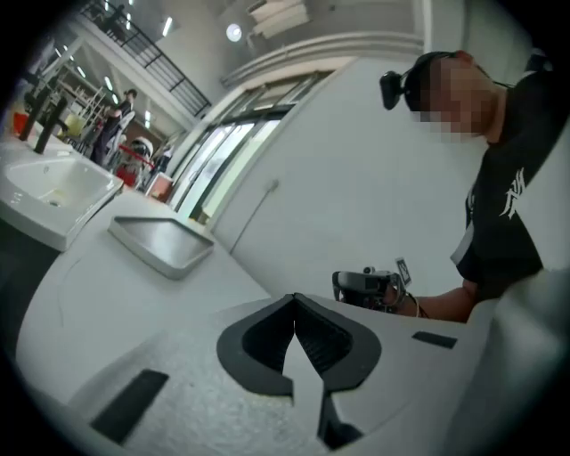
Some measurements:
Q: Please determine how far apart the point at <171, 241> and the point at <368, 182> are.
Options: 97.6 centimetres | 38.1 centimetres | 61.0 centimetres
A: 97.6 centimetres
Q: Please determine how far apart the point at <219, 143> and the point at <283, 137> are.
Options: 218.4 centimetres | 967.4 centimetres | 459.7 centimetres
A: 218.4 centimetres
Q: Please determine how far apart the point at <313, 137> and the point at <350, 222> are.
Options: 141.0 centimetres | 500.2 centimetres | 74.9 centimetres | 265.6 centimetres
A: 74.9 centimetres
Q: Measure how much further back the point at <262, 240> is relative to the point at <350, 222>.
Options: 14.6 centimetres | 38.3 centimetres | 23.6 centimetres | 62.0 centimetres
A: 14.6 centimetres
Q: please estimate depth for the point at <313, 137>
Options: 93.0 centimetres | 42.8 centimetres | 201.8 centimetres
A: 93.0 centimetres
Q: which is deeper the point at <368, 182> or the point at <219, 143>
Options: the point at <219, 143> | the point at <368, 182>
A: the point at <219, 143>
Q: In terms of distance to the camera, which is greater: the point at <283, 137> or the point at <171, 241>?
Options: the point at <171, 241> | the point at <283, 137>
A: the point at <283, 137>
